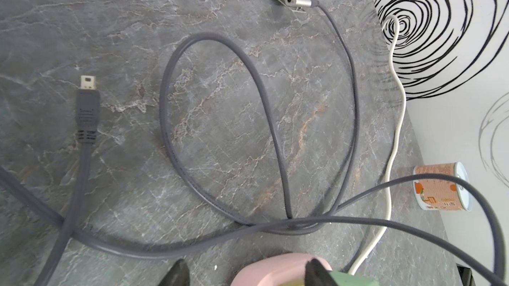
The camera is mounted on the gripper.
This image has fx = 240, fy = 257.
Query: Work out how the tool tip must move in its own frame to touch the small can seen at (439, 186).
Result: right: 12.3 inches; down: 6.6 inches; forward: 9.9 inches
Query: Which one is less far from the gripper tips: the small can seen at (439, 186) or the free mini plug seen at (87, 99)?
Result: free mini plug
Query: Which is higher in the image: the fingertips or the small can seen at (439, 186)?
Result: the small can seen at (439, 186)
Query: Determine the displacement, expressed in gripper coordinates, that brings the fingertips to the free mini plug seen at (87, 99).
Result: left: 3.8 inches; up: 1.5 inches; forward: 2.9 inches
